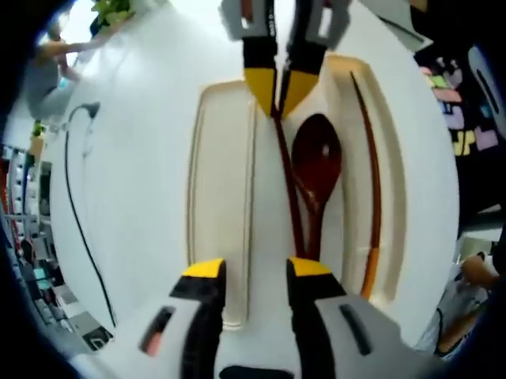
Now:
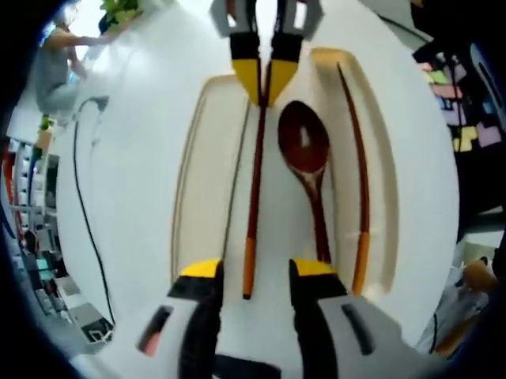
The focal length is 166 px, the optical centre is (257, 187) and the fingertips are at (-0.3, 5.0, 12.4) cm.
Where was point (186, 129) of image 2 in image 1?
[188, 142]
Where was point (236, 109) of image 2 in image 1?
[242, 120]
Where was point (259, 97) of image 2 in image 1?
[272, 109]
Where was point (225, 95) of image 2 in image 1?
[226, 104]
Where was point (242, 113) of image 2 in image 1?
[249, 124]
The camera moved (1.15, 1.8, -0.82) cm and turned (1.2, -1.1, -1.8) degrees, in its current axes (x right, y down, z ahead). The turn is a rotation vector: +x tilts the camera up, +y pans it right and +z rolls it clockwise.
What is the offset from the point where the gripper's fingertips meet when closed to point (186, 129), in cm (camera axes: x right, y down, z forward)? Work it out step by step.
In image 1: (188, 142)
Lens distortion: too large to triangulate
Depth ≈ 15.4 cm
Right of the camera ≈ -7.4 cm
Down from the camera ≈ -6.0 cm
Offset = (right, down, depth) - fingertips = (-7.4, -6.0, 15.4) - (-0.3, 5.0, 12.4) = (-7.1, -11.0, 3.0) cm
Between the fingers? no
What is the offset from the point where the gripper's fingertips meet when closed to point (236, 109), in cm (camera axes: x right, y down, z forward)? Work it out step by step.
In image 1: (242, 120)
Lens distortion: too large to triangulate
Depth ≈ 14.5 cm
Right of the camera ≈ -2.0 cm
Down from the camera ≈ -7.4 cm
Offset = (right, down, depth) - fingertips = (-2.0, -7.4, 14.5) - (-0.3, 5.0, 12.4) = (-1.7, -12.4, 2.1) cm
Between the fingers? no
